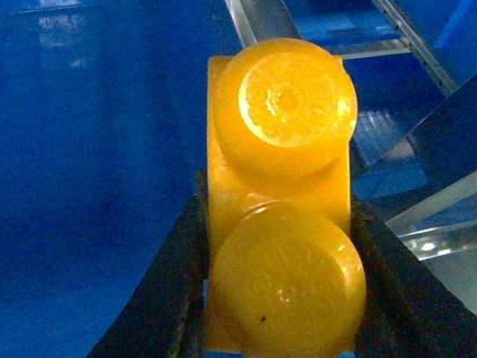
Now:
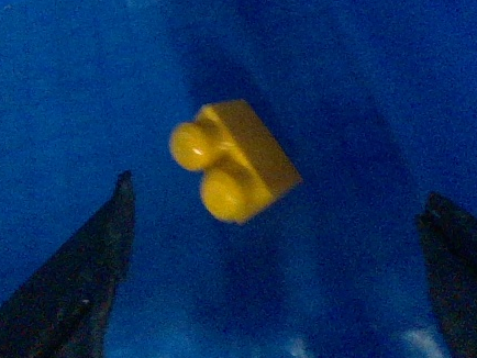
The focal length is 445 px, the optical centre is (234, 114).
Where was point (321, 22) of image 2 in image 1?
[159, 85]
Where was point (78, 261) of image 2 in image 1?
on the gripper
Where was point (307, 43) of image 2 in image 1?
[145, 98]
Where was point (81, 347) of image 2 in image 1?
on the gripper
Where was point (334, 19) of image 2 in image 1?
[169, 84]
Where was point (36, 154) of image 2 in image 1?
out of view
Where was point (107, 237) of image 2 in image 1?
on the gripper
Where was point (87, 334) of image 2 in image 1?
on the gripper
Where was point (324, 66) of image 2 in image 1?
[154, 117]
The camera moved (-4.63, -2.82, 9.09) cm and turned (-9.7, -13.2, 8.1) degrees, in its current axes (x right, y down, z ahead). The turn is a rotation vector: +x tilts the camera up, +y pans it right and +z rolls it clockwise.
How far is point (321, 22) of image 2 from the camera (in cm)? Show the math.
Match in image 1: (159, 85)
Lens distortion: small
With the camera's turn undone = (159, 85) rotated by (9.7, 13.2, -8.1) degrees = (253, 12)
Disparity in x = 253 - 321 = -68 px
Pixels from centre = 253 - 234 = 19 px
Depth = (focal length * move right - pixels from centre * move ahead) / disparity = (445 * (-4.63) - 19 * 9.09) / (-68) = (-2060.35 - 172.71) / (-68) = -2233.06 / (-68) = 32.8 cm
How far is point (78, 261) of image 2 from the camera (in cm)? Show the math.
Match in image 1: it moves with the camera, so can't triangulate
Depth by eye: about 7.6 cm
